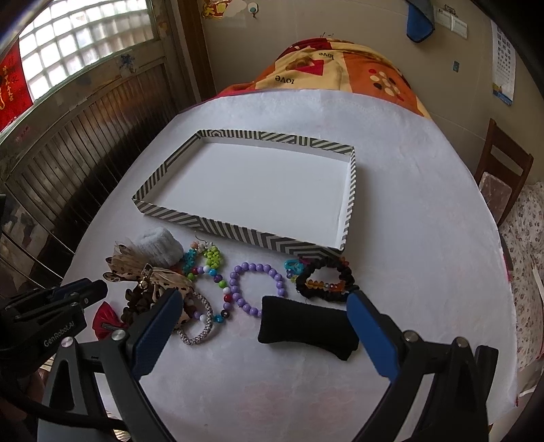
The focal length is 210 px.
<question>Tell me which of the spot at pixel column 258, row 211 and the spot at pixel column 367, row 249 is more distant from the lens. Use a full sentence.</question>
<answer>When the spot at pixel column 258, row 211 and the spot at pixel column 367, row 249 are compared by camera distance, the farther is the spot at pixel column 258, row 211.</answer>
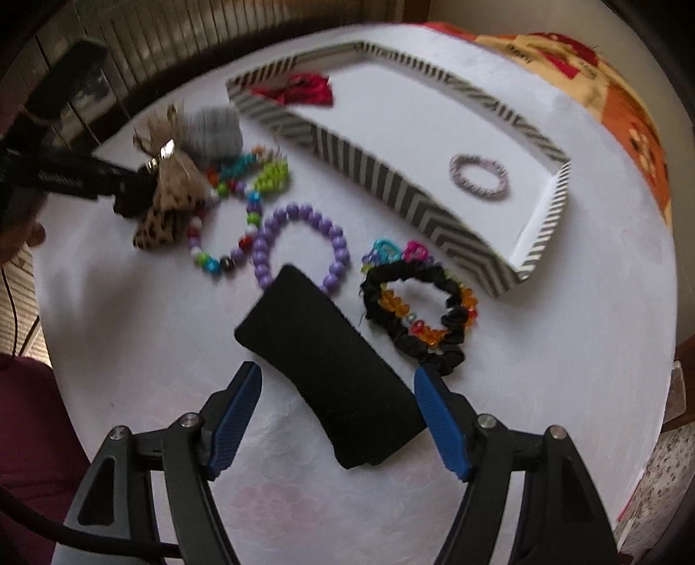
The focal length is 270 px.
<question>Tell me which of the spot at pixel column 210, row 102 and the spot at pixel column 494, row 289 is more distant from the lens. Use a full sentence.</question>
<answer>When the spot at pixel column 210, row 102 and the spot at pixel column 494, row 289 are compared by camera distance, the farther is the spot at pixel column 210, row 102.</answer>
